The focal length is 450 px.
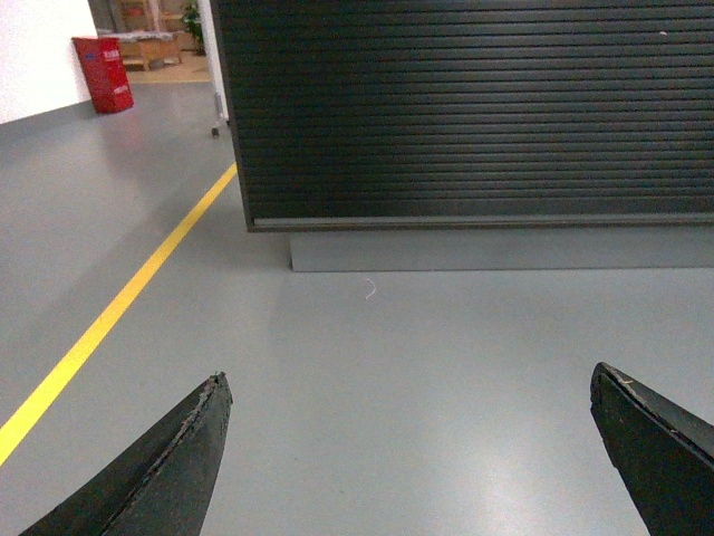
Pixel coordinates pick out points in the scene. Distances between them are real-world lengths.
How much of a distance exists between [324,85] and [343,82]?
42 mm

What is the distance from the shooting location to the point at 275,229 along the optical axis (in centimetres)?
115.1

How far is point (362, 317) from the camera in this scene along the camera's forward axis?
3.604 ft

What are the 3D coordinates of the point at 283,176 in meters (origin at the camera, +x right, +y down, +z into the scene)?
(-0.207, -0.241, 1.087)

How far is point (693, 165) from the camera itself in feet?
3.50

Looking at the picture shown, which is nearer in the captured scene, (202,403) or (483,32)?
(202,403)

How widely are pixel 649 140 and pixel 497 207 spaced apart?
1.222ft

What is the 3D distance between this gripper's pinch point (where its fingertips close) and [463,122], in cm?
101.0

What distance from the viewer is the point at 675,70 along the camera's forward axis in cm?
96.3

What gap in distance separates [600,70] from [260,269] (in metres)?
0.98

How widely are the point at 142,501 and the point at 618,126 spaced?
1.19 metres

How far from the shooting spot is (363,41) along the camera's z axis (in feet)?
3.07

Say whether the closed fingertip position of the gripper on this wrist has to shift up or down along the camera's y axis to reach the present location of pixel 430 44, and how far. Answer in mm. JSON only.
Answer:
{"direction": "up", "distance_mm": 511}

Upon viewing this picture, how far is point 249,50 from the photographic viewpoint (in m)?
0.95

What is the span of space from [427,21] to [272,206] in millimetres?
544

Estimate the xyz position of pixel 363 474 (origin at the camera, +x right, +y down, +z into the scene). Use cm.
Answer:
(-1.1, 32.4, 72.9)

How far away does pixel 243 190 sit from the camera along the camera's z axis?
1.10 m

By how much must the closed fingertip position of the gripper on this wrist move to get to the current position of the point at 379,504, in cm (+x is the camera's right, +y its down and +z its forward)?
(0.7, 32.9, 58.5)

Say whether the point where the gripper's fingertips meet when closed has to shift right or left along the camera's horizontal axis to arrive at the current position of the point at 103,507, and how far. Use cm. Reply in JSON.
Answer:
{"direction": "left", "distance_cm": 4.7}

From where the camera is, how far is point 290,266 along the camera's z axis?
4.337 feet

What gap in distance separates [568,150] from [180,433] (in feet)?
3.74

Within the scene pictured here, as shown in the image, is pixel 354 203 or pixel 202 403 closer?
pixel 202 403

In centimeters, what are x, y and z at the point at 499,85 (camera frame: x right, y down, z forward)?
(28.3, -41.8, 97.8)

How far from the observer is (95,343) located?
1.03 metres

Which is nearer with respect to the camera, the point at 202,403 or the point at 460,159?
the point at 202,403
